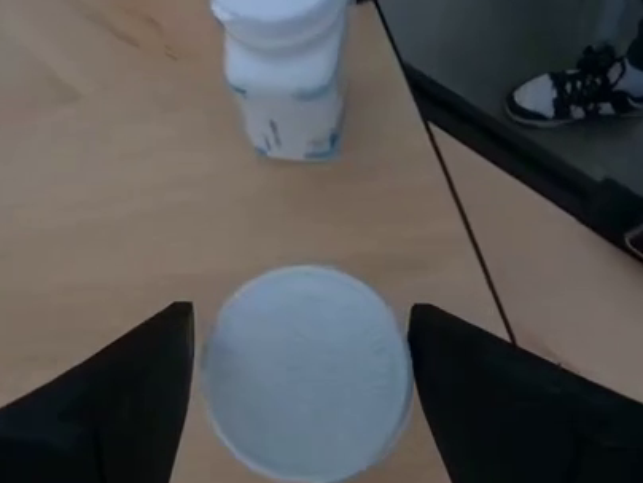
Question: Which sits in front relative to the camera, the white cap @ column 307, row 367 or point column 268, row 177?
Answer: white cap @ column 307, row 367

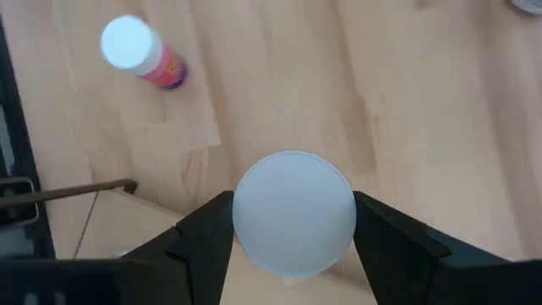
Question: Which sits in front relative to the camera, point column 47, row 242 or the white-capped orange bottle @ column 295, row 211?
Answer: white-capped orange bottle @ column 295, row 211

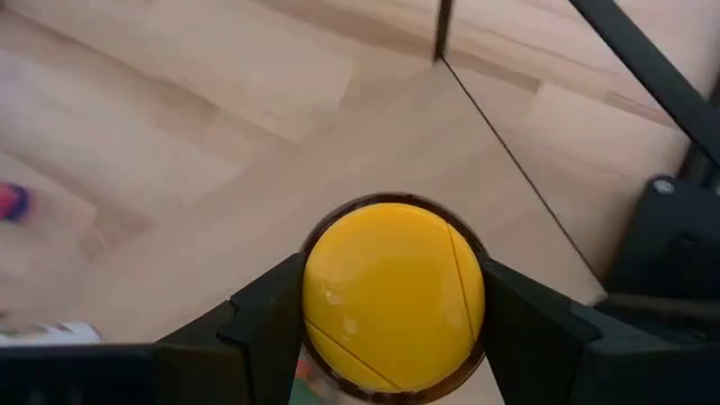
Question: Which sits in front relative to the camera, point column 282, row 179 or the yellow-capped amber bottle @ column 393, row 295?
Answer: yellow-capped amber bottle @ column 393, row 295

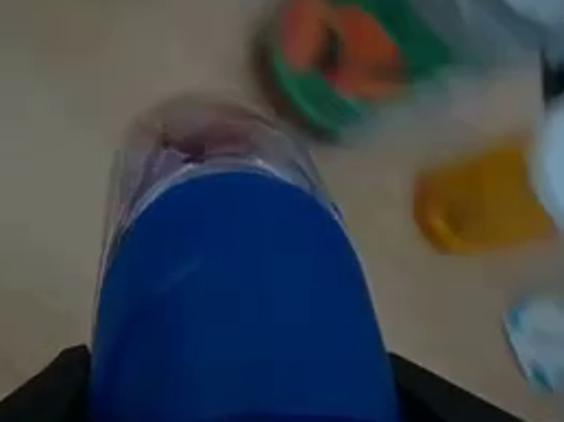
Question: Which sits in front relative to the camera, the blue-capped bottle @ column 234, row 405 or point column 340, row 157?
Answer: blue-capped bottle @ column 234, row 405

